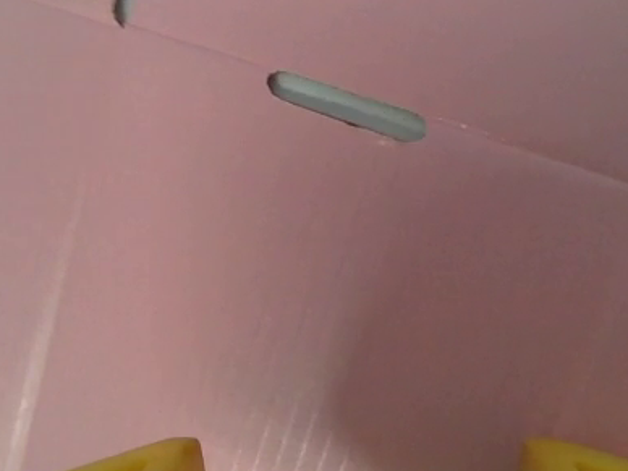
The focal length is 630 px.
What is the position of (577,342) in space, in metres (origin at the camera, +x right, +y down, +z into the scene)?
(0.036, 0.015, 0.084)

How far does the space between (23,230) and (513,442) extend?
9.8 cm

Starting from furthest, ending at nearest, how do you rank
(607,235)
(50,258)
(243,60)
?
(50,258)
(243,60)
(607,235)

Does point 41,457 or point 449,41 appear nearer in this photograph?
point 449,41

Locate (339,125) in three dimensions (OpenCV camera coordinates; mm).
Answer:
(4, -17, 95)

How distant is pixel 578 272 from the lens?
83mm

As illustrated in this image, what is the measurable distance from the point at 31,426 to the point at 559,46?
118 mm

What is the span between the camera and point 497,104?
86 mm

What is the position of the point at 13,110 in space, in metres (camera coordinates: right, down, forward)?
(-0.058, -0.024, 0.126)

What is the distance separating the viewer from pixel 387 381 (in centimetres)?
9.5

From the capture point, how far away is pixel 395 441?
0.096m

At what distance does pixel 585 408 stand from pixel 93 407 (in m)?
0.087

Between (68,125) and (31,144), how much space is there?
10 mm

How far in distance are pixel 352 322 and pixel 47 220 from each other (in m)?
0.064

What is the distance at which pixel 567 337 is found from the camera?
3.32 inches

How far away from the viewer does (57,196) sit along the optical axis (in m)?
0.122

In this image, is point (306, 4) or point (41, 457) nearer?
point (306, 4)

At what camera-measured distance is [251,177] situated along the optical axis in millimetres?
102

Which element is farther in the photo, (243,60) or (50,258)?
(50,258)

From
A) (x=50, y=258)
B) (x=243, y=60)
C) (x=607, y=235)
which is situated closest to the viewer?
(x=607, y=235)

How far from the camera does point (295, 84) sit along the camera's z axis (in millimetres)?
98

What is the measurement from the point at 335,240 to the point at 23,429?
0.079 meters

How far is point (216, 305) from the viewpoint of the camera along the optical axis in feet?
0.351
